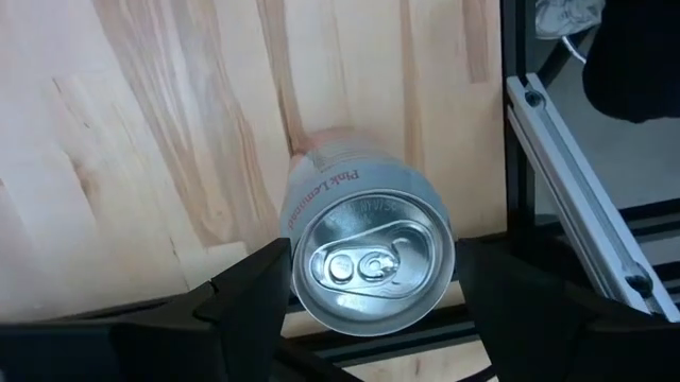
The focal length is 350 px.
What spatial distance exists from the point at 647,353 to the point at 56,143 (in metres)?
0.269

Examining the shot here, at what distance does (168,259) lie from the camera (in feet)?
0.762

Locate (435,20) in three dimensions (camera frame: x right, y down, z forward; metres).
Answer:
(0.055, -0.104, 0.204)

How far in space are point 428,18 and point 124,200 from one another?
219mm

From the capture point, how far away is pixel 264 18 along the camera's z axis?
195 mm

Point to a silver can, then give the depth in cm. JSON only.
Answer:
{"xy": [364, 255], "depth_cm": 12.3}

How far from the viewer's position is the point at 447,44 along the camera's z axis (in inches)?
8.24

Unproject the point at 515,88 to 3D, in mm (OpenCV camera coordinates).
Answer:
(107, -66, 211)

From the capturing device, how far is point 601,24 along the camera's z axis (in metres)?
0.214

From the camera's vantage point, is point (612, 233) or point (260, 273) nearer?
point (260, 273)

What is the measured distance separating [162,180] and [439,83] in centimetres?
18.5

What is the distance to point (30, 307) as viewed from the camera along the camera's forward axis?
23.3cm

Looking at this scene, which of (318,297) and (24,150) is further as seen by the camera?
(24,150)

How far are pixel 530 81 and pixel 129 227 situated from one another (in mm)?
272

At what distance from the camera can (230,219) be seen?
0.749ft

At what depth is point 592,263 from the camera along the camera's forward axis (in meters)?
0.168

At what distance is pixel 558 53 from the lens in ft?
0.698

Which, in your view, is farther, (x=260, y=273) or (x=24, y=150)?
(x=24, y=150)
